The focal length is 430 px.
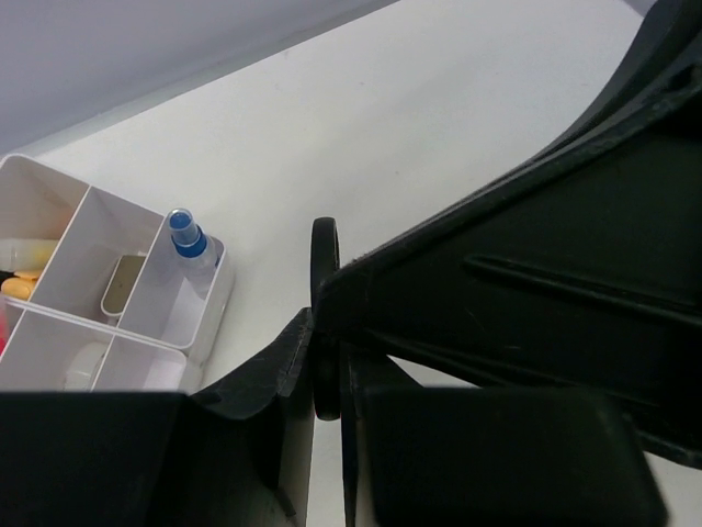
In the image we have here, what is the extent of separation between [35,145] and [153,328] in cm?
26.3

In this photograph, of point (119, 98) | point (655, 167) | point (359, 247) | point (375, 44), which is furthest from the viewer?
point (375, 44)

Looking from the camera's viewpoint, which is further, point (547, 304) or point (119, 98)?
point (119, 98)

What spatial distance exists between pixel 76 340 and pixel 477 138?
455 mm

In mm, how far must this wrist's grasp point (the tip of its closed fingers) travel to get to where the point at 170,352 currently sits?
211

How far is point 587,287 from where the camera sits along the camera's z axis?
77 millimetres

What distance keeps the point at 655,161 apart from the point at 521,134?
0.49m

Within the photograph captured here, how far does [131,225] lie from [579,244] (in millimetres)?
356

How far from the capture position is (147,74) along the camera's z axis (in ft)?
1.57

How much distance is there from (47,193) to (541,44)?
0.61 m

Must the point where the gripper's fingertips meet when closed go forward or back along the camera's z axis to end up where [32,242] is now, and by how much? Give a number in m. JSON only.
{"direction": "forward", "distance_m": 0.153}

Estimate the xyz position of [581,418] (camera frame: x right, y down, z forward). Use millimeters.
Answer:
(18, 11, 32)

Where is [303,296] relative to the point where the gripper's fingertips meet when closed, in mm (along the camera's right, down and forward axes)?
(-36, 9, 265)

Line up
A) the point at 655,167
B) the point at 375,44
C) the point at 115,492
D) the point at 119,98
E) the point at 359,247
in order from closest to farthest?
1. the point at 115,492
2. the point at 655,167
3. the point at 359,247
4. the point at 119,98
5. the point at 375,44

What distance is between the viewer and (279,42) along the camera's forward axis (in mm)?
532

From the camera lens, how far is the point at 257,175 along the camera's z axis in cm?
45.6

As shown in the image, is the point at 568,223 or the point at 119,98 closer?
the point at 568,223

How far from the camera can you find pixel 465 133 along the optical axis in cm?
50.7

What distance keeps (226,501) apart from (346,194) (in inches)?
16.51

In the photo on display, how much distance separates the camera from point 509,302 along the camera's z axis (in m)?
0.08

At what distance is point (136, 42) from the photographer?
0.44 metres

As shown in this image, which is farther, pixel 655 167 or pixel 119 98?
pixel 119 98

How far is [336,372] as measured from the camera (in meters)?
0.12

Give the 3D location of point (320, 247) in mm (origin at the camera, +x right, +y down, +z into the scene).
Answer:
(-8, -7, 137)

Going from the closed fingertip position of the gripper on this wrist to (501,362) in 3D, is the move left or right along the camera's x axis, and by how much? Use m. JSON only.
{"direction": "right", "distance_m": 0.036}

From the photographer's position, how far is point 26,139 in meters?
0.45

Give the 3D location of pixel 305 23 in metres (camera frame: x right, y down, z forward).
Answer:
(-0.053, -0.316, 0.546)
